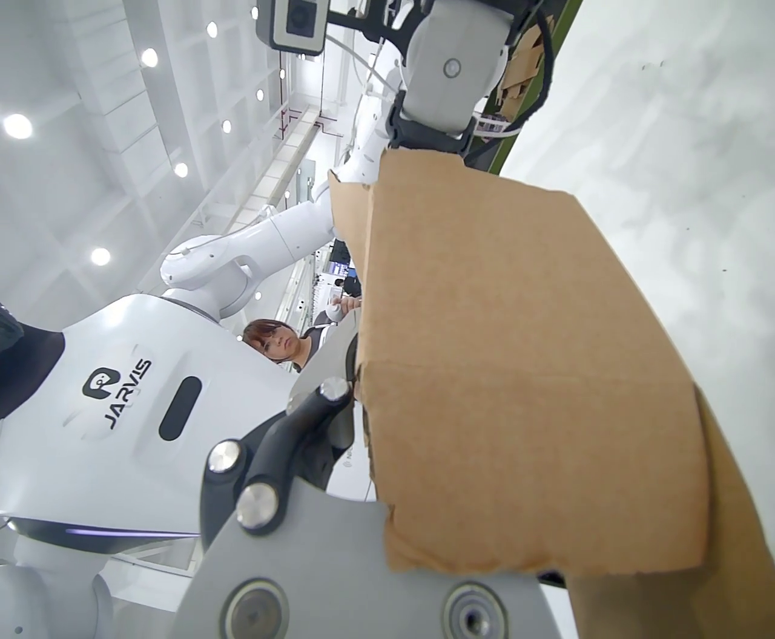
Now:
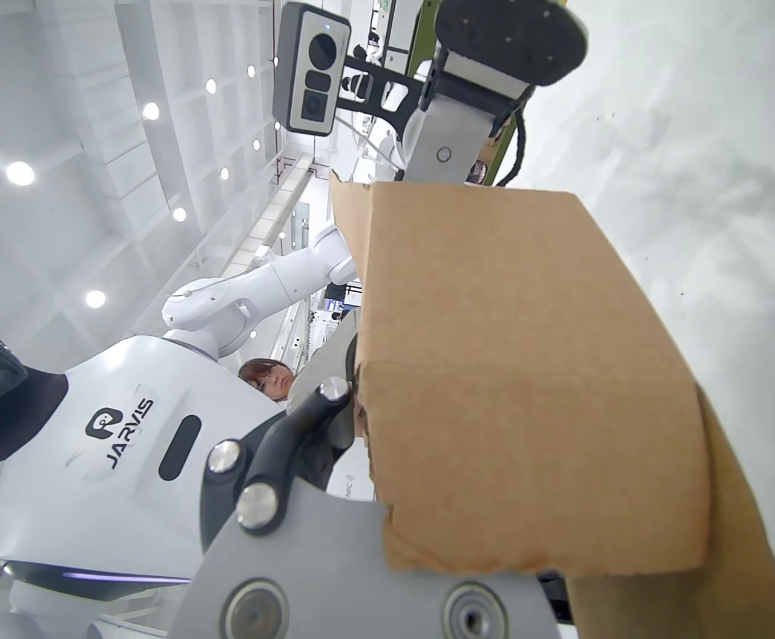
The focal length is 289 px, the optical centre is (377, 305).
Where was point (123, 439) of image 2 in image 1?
[121, 399]
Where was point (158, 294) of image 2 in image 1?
[162, 253]
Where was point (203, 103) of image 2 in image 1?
[204, 49]
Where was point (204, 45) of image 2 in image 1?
out of view
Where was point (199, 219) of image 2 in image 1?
[201, 175]
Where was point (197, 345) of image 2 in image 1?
[196, 305]
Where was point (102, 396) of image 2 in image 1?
[99, 356]
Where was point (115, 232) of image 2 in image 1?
[116, 188]
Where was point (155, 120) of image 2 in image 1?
[154, 68]
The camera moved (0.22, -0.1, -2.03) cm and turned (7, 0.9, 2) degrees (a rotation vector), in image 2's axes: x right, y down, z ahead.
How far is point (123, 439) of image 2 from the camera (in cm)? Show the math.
Match in image 1: (121, 399)
Lens distortion: too large to triangulate
Depth by eye ≈ 27.3 cm
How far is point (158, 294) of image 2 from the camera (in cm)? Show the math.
Match in image 1: (162, 253)
Lens distortion: small
Corrected for the turn = (162, 253) rotated by (-7, -0.9, -2) degrees = (157, 296)
Parallax in y = 296 - 294 = 2 px, too small to triangulate
Depth by eye ≈ 429.8 cm
